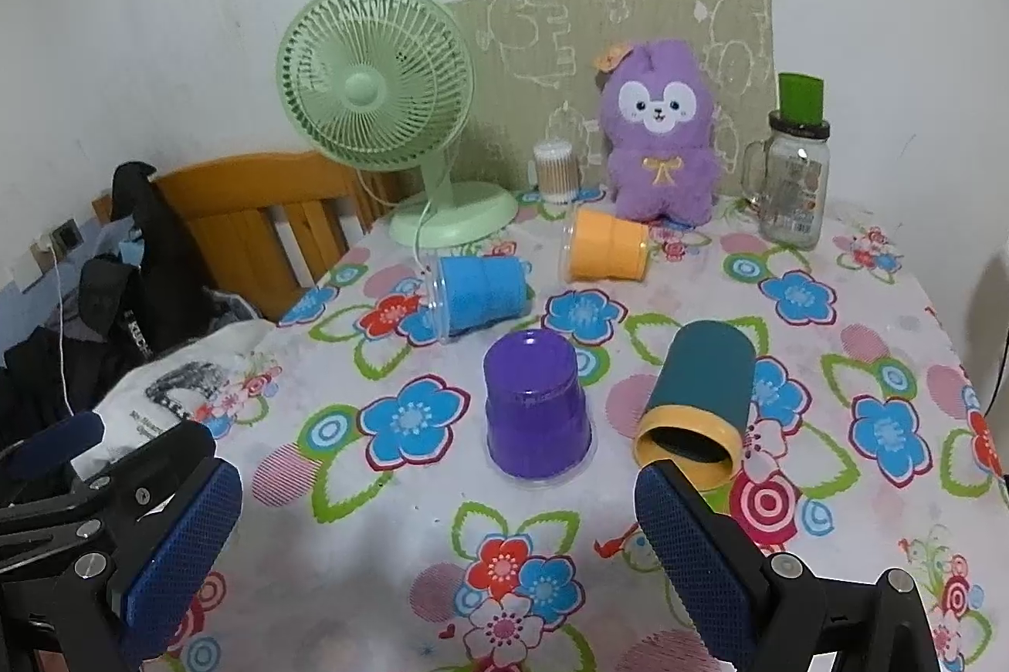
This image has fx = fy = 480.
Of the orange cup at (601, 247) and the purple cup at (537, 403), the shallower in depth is the purple cup.
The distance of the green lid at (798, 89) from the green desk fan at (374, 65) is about 42.7 centimetres.
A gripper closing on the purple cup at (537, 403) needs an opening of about 5.8 centimetres.
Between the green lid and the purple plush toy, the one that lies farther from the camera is the purple plush toy.
